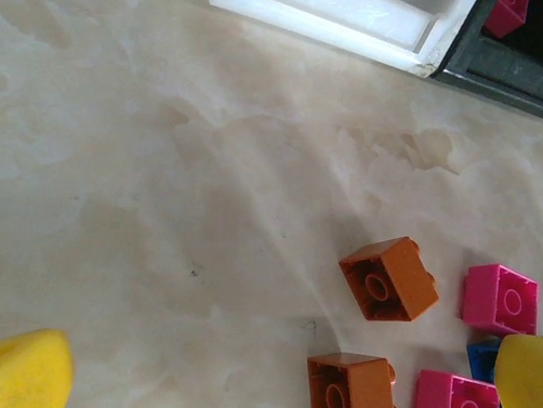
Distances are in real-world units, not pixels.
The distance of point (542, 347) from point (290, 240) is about 12.3 cm.
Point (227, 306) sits 17.6 cm from the camera.
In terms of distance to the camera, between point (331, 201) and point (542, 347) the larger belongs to point (331, 201).
